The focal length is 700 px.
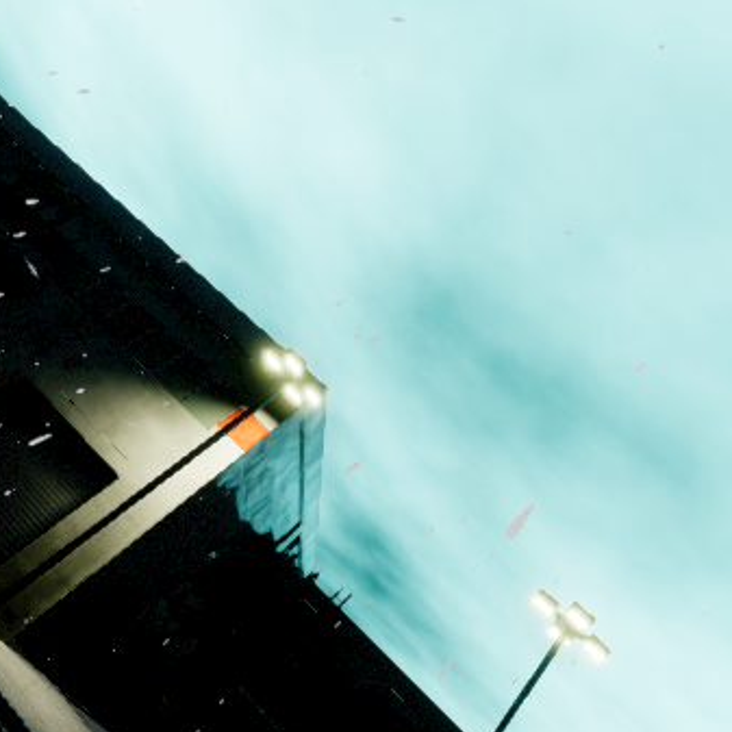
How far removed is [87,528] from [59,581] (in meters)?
1.54

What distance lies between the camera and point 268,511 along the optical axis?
98.6ft

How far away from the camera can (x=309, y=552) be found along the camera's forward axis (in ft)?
126

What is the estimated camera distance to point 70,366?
2540cm

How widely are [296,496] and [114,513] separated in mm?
11435

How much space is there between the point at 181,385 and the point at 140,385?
4.13ft

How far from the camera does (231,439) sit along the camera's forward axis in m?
24.0

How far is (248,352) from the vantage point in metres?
25.8

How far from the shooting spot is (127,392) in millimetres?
24999

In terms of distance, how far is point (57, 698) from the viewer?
72.9 ft

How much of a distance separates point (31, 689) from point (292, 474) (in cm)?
1204

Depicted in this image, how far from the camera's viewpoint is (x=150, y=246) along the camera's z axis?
28.1m

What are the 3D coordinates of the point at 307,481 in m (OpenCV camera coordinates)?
(-2.13, 4.55, 30.39)

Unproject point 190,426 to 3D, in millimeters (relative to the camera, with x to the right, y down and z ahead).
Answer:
(-5450, 1785, 24440)

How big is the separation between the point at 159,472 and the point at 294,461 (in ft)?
20.0

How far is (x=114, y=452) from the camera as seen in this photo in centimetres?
2384

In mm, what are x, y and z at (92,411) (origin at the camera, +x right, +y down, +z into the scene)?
(-8441, 1238, 24561)
